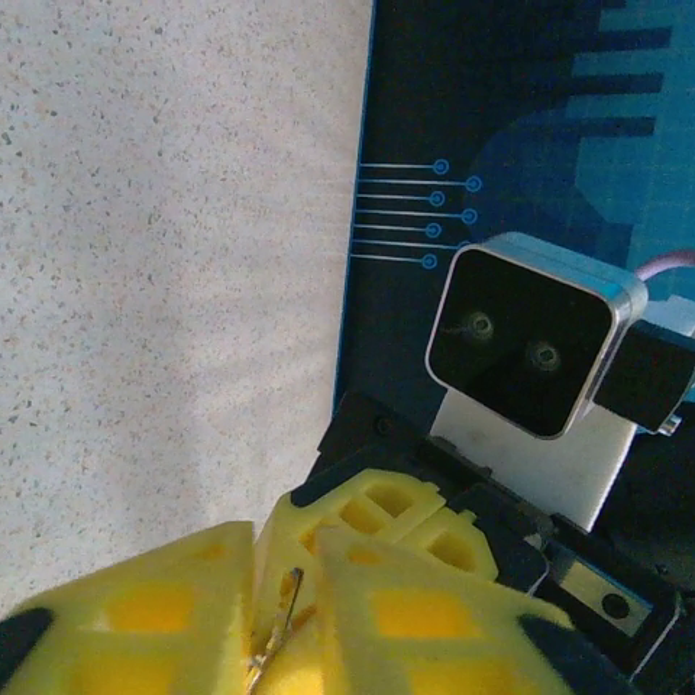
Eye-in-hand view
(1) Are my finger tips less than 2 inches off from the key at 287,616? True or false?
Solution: true
